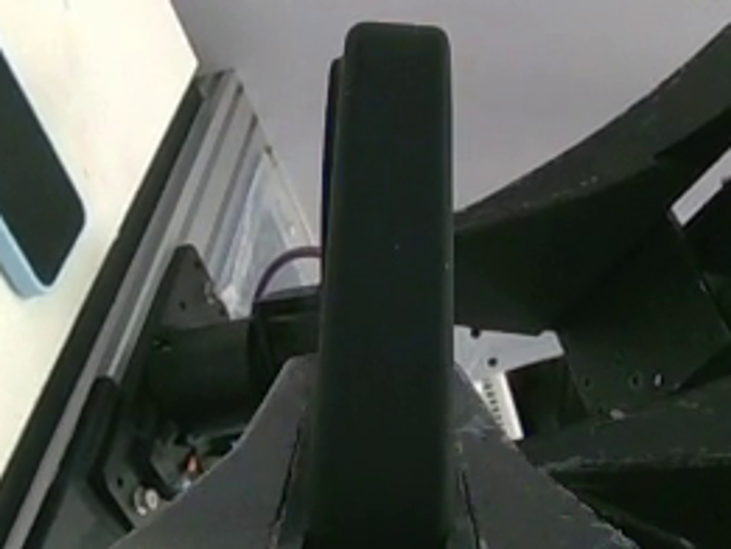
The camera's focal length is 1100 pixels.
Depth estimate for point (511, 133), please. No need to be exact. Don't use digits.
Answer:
Eight hundred sixty millimetres
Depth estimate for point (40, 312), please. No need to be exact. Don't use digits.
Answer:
Five hundred thirty-one millimetres
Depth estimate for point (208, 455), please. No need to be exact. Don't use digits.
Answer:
Six hundred thirty-two millimetres
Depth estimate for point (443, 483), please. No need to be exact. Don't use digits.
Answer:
Ninety-three millimetres
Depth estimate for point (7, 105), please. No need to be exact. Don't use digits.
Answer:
Five hundred sixteen millimetres
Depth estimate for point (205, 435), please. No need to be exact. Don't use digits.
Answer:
Six hundred twelve millimetres
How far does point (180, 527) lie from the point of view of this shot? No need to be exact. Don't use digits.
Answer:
Eighty-nine millimetres
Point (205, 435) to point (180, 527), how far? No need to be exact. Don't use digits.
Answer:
Five hundred thirty-two millimetres
